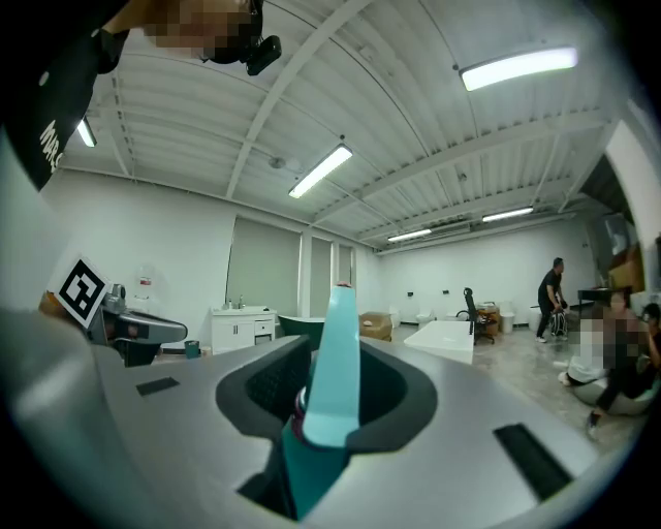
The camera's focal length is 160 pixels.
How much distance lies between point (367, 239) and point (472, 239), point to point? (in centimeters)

That's roughly 285.4 centimeters.

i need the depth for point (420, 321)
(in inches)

Around 144.7 inches.

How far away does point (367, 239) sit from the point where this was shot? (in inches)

About 174.5 inches from the camera.

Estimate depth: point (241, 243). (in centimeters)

263.5 centimeters.

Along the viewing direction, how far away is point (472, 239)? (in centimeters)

The camera is 315.4 centimeters from point (472, 239).

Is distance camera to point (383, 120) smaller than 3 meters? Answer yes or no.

Yes.

